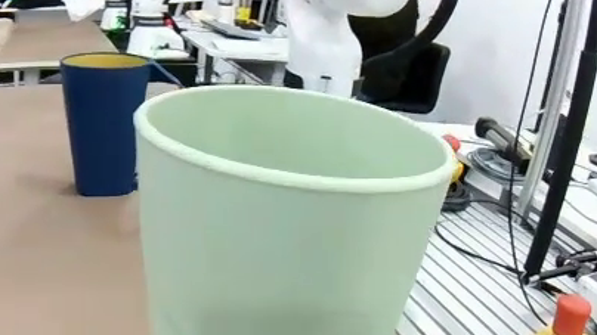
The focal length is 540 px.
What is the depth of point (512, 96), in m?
2.625
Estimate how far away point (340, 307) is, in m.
0.122
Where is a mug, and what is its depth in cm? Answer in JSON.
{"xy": [105, 123], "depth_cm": 41.9}
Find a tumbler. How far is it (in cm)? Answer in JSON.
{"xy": [288, 316], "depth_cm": 12.1}
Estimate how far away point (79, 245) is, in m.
0.375
